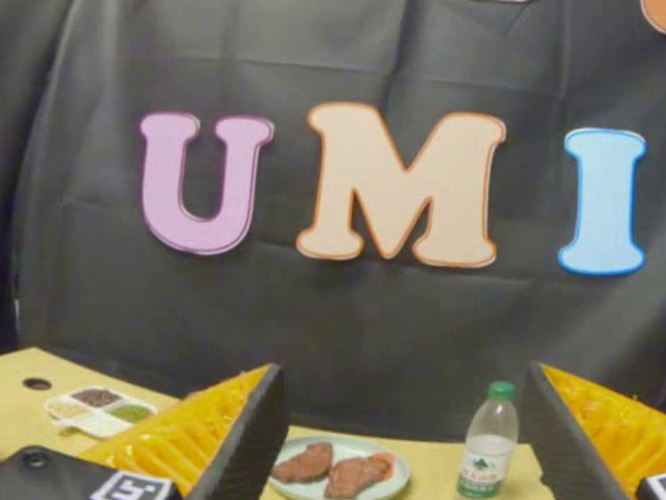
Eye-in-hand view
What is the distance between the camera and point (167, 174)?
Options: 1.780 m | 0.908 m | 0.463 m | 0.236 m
0.908 m
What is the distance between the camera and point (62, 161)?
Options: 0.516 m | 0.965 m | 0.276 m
0.965 m
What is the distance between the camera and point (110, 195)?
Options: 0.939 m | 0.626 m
0.939 m
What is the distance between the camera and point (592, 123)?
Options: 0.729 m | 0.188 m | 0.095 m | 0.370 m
0.729 m
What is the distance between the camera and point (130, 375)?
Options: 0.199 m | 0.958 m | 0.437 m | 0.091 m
0.958 m
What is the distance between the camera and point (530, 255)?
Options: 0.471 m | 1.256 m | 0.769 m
0.769 m
